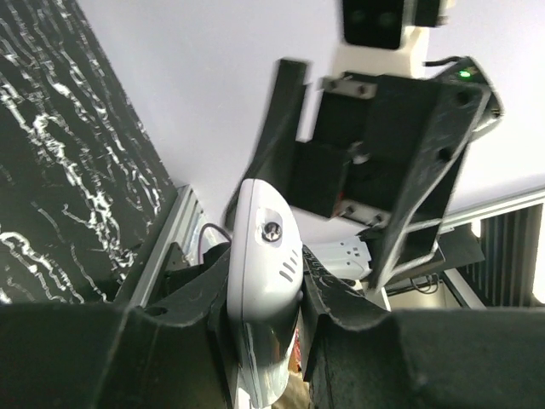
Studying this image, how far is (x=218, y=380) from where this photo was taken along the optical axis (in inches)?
2.98

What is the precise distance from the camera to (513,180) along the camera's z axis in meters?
0.80

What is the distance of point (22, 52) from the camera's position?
0.38 meters

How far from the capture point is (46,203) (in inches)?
13.58

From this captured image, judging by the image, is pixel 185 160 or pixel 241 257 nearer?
pixel 241 257

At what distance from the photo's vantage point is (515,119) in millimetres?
721

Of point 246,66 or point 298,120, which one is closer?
point 298,120

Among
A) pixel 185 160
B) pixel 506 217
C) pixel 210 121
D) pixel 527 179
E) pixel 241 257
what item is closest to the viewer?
pixel 241 257

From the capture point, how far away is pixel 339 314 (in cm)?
7.2

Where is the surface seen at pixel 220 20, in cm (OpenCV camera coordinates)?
(-9.8, -34.4, 60.4)

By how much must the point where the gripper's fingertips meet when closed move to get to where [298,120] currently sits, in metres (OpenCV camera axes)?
(0.019, -0.078, 0.074)

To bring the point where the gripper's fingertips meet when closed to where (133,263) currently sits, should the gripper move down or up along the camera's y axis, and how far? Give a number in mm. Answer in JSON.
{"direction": "down", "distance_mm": 60}

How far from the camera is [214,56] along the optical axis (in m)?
0.63

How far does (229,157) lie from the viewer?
74.2 centimetres

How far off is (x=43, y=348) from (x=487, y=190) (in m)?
0.96

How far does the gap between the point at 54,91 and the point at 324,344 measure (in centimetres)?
47.8

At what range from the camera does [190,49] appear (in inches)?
24.61

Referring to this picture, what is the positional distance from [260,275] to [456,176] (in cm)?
15.7

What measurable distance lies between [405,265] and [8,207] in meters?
0.34

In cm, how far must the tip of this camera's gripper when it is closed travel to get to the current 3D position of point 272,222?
6.1

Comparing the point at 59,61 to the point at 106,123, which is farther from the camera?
the point at 106,123

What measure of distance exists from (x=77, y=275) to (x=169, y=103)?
42.4 cm

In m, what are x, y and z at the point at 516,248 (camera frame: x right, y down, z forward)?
(2.394, 0.401, 3.238)

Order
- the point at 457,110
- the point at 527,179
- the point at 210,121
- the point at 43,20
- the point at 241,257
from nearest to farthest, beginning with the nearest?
the point at 241,257
the point at 457,110
the point at 43,20
the point at 210,121
the point at 527,179

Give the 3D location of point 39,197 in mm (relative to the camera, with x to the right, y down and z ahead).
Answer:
(-241, -11, 339)

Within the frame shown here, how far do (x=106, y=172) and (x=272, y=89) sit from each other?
346 mm

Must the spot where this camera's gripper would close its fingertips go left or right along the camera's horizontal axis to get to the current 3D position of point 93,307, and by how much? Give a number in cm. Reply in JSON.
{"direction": "left", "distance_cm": 1.7}
